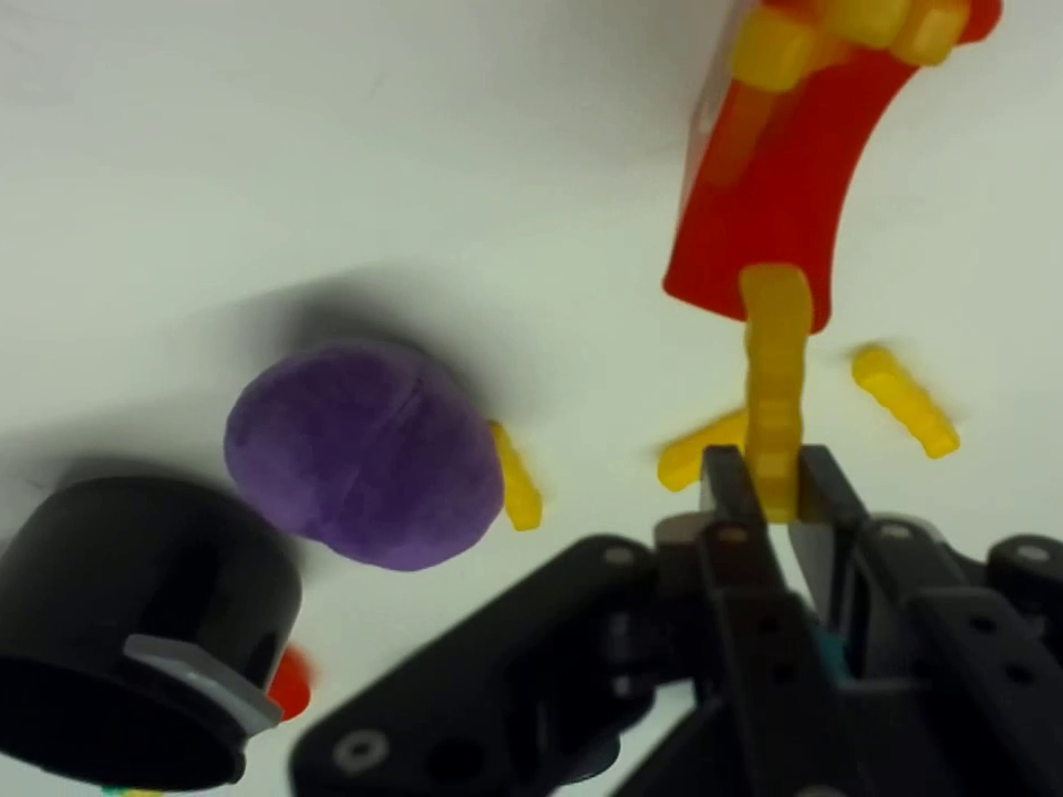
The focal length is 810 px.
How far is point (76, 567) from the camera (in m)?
0.286
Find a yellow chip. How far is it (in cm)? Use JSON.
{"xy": [776, 364], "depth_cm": 15.8}
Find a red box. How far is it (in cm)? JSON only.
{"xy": [773, 200], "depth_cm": 17.9}
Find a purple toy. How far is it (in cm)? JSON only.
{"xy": [362, 454], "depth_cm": 23.7}
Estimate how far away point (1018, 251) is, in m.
0.248
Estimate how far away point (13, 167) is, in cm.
23.3
